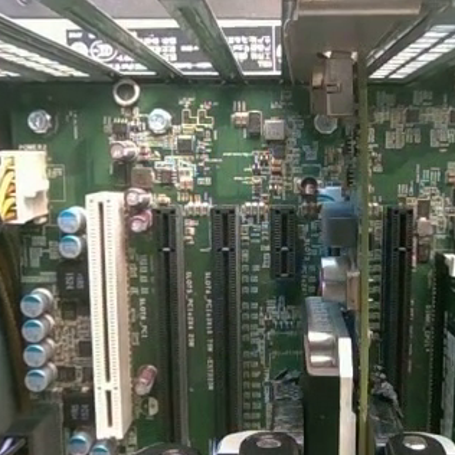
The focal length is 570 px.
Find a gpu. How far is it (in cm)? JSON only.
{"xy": [329, 402], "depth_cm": 13.1}
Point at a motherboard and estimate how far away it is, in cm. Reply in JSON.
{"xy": [261, 146], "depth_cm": 20.2}
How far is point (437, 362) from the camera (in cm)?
20.9
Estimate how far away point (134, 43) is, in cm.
13.8
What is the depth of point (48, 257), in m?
0.20
